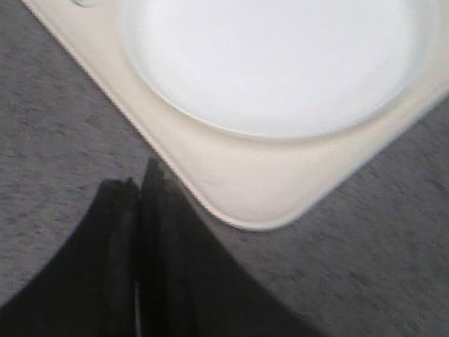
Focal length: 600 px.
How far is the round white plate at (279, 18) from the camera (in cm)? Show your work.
Physical size ≈ 18.6 cm
Edge pixels: (120, 18), (437, 18)
Size in the image = 437 - 120 = 317 px
Depth = focal length * physical size / size in the image = 600 * 18.6 / 317 = 35.2 cm
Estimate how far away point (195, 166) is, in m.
0.333
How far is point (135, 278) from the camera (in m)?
0.088
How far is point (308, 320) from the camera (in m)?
0.281
